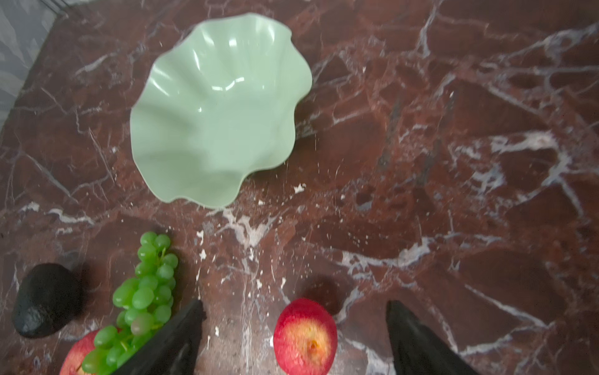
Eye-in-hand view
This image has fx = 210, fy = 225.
What depth does the camera see the spot at pixel [363, 147] at? Report lengths in cm. Just the number.
=> 24.5
the fruit bowl seen at [220, 107] further from lens than the tabletop seen at [454, 194]
=> Yes.
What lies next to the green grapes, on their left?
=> A dark, avocado-like fruit lies to the left of the grapes.
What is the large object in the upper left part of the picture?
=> It is a pale green bowl with a wavy rim.
Which has the lower depth value, the spot at pixel [227, 97] or the spot at pixel [95, 133]?
=> spot at pixel [227, 97]
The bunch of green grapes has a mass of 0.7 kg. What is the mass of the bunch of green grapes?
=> The bunch of green grapes has a mass of 0.7 kg.
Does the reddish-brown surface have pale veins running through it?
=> Yes, pale veins run through the reddish-brown surface.
